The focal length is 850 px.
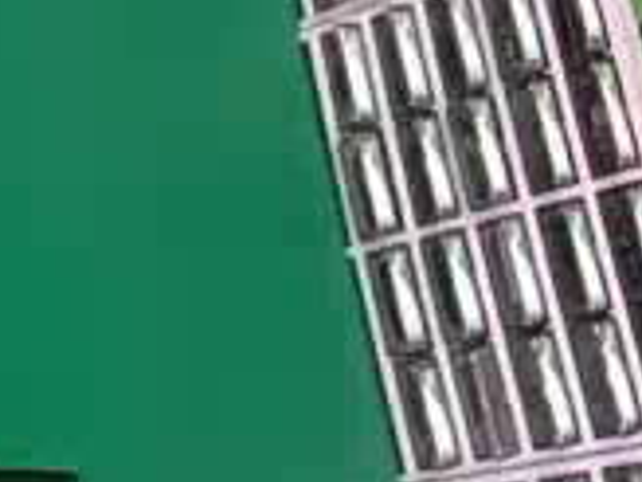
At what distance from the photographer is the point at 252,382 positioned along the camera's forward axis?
1.650 ft

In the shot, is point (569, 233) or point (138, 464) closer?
point (138, 464)

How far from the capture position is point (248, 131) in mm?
546

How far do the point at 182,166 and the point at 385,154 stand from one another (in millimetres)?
152

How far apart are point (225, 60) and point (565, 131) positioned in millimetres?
220

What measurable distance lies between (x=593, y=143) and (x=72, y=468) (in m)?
0.341

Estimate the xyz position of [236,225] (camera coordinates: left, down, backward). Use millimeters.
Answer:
(47, -10, -520)

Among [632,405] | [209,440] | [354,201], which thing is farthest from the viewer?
[354,201]

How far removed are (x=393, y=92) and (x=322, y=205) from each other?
92 millimetres

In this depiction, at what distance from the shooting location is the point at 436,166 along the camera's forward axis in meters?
0.568

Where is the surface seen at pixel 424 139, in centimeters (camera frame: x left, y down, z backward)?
(-7.1, -6.9, -57.2)

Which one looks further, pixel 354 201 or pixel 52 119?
pixel 354 201

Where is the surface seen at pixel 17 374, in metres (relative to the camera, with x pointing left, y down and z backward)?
(0.124, 0.055, -0.393)

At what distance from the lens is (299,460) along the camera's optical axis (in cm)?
52.0

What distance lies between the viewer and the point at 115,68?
0.468 metres

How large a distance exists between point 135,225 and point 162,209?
0.021 m

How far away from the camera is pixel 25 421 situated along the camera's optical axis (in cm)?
39.3

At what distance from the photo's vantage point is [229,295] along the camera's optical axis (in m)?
0.503

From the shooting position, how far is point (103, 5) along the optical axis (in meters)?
0.469

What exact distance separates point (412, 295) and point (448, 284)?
2.7 cm

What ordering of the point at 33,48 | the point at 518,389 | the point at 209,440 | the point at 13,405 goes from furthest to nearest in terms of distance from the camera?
the point at 518,389 → the point at 209,440 → the point at 33,48 → the point at 13,405

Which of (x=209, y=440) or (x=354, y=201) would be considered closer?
(x=209, y=440)

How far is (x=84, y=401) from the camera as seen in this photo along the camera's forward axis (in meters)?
0.417
